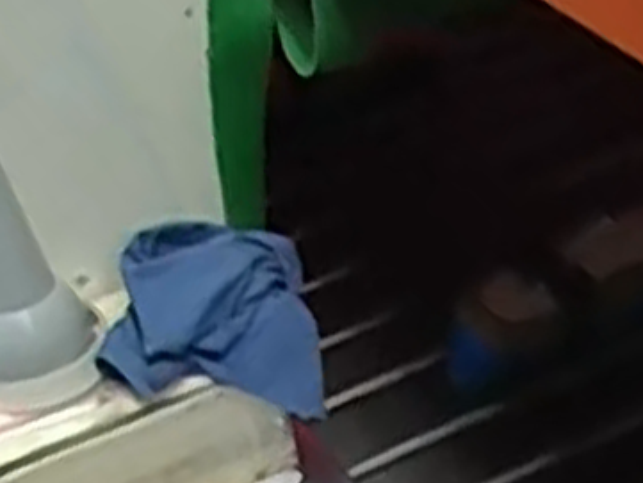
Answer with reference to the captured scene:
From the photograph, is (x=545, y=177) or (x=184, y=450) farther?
(x=545, y=177)

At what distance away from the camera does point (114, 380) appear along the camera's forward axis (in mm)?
800

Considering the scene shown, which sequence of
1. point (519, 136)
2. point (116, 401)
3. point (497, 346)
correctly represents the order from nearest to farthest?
point (116, 401), point (497, 346), point (519, 136)

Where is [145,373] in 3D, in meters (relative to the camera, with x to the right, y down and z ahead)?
(-0.098, 0.074, 0.785)

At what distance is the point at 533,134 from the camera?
48.68 inches

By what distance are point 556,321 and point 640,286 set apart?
0.253 ft

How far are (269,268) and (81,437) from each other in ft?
0.478

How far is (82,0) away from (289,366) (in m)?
0.248

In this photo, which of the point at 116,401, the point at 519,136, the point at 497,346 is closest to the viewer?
the point at 116,401

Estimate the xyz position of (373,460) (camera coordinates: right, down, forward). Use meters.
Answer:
(0.034, 0.144, 0.911)

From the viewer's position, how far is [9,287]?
765 mm

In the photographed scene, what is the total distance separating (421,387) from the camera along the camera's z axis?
94.2 centimetres

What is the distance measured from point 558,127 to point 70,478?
62.5cm

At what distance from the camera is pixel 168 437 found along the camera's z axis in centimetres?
80.3

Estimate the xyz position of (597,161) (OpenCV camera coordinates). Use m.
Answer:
(0.254, -0.074, 1.273)

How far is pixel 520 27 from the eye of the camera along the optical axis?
1.160m

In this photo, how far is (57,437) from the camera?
30.27 inches

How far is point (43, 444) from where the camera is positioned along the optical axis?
2.516ft

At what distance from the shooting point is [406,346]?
1.049 meters

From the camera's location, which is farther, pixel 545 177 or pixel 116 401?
pixel 545 177

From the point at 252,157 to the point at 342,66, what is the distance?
0.167 meters

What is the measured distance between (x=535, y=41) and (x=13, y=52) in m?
0.508
